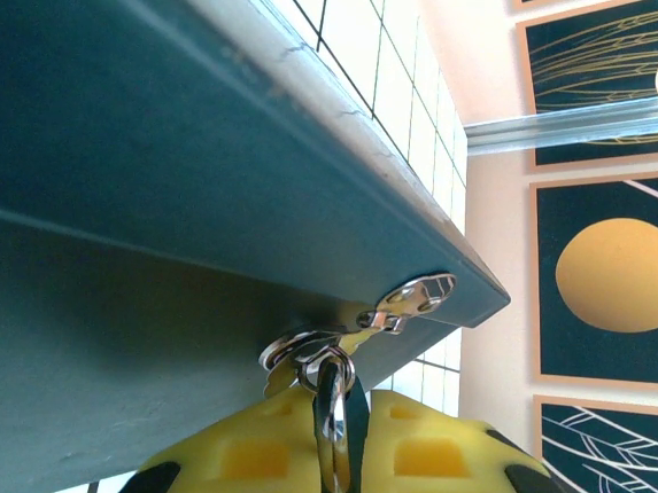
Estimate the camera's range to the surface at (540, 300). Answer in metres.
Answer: 0.707 metres.
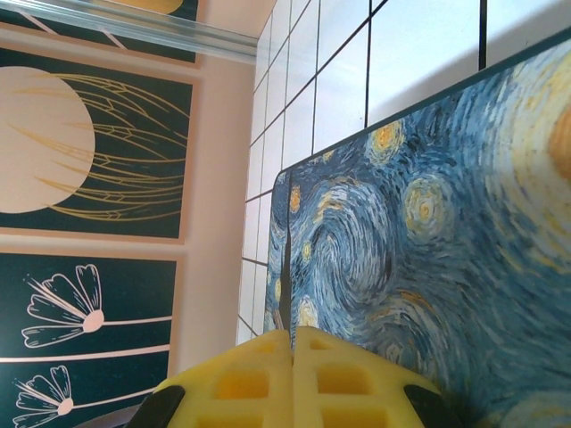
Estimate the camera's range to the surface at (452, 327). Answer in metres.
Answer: 0.070 metres.
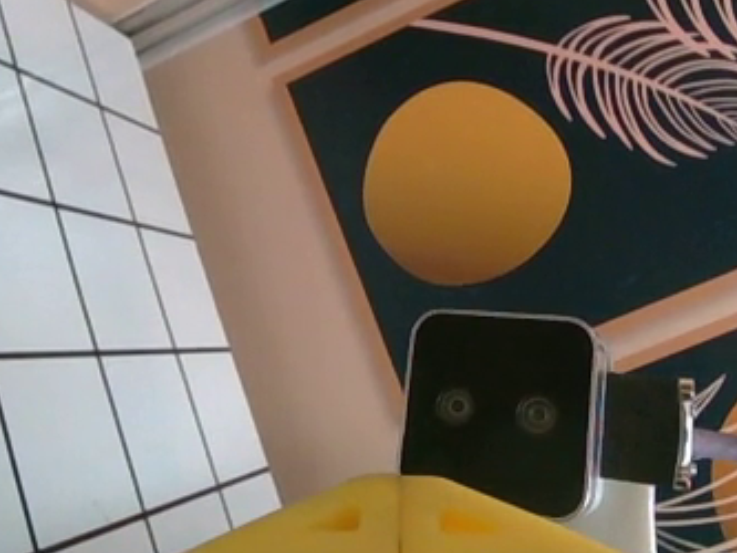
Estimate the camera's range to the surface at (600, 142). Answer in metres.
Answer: 0.719 metres.
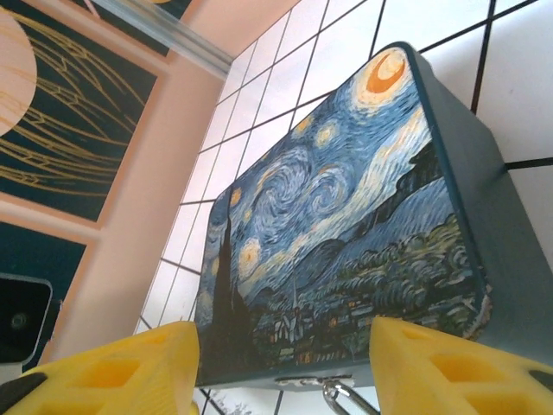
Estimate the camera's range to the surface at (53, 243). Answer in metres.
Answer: 0.576 metres.
